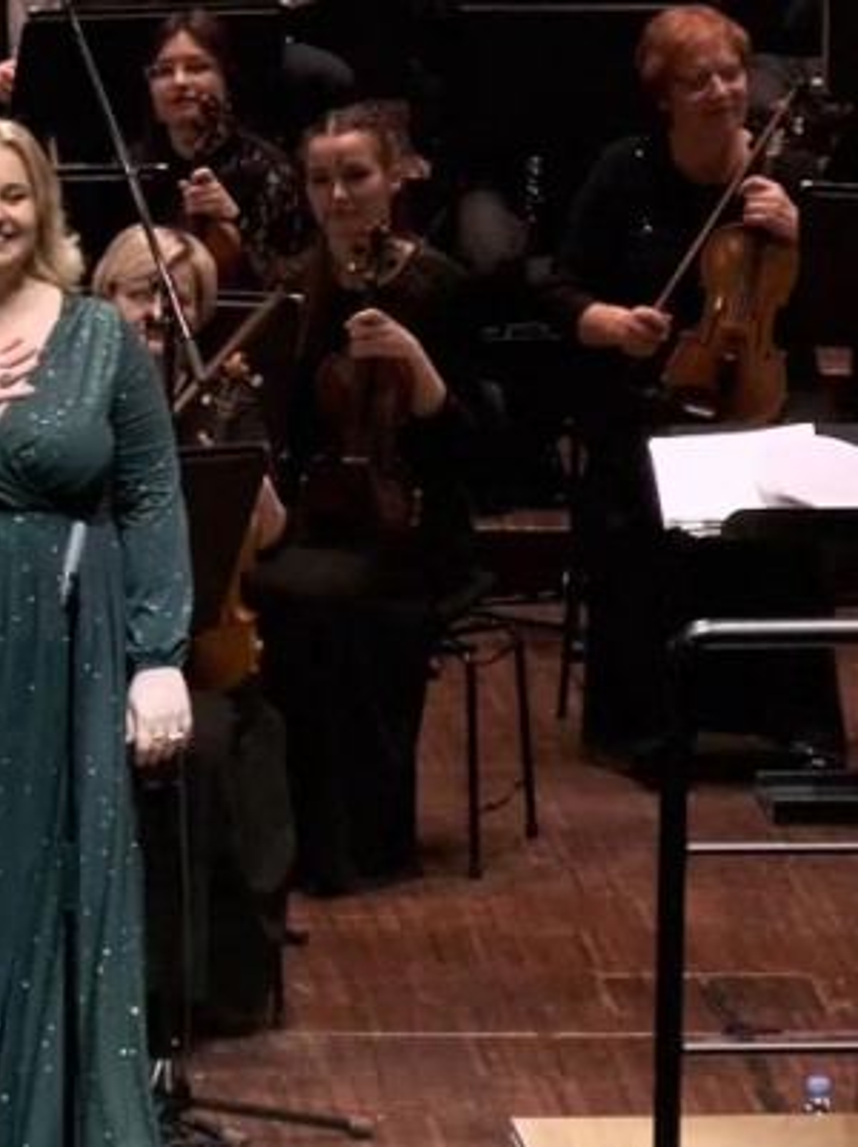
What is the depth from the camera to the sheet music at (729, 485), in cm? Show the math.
Edges: (646, 449), (814, 435)
True span parallel to the image plane ≈ 20.4 cm
Span in pixels = √((814 − 646)² + (449 − 435)²) = 169 px
Focal length ≈ 7690 px
Distance = focal length × true span / span in pixels = 7690 × 20.4 / 169 = 928.3 cm
